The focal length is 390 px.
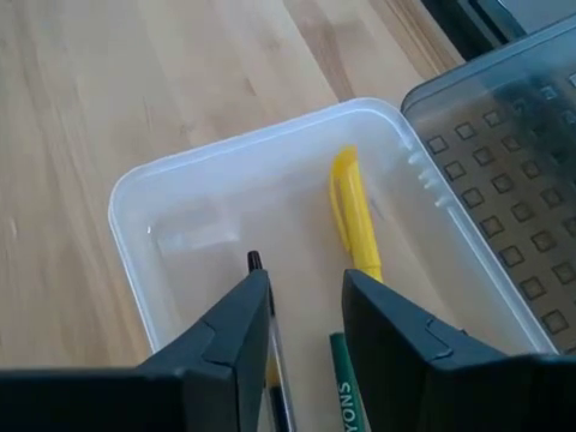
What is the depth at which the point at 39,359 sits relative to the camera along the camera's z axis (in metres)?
0.15

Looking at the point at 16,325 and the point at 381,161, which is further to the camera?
the point at 381,161

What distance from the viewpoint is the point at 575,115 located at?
0.697ft

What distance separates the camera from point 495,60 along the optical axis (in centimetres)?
20.3

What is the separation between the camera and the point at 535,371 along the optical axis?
3.8 centimetres

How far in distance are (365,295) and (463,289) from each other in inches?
4.31

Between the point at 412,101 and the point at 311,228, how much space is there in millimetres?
84

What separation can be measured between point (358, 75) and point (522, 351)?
0.17 meters

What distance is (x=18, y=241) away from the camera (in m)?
0.17

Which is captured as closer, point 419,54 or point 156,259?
point 156,259

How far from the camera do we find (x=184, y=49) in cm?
22.4

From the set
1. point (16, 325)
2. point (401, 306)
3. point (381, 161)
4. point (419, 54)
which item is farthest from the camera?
point (419, 54)

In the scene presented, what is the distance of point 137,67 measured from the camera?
213 mm

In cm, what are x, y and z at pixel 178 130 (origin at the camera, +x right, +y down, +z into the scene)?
(-5.8, -4.5, 20.1)

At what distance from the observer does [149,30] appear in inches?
8.91

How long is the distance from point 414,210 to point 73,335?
0.16 meters

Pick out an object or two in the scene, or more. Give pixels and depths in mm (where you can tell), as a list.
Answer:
- thin dark-tipped pen (279, 365): 157 mm
- ribbed grey lid (550, 156): 207 mm
- clear supply box (191, 216)
- yellow marker (355, 219): 184 mm

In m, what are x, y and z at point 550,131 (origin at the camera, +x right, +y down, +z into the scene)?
(0.138, -0.045, 0.211)
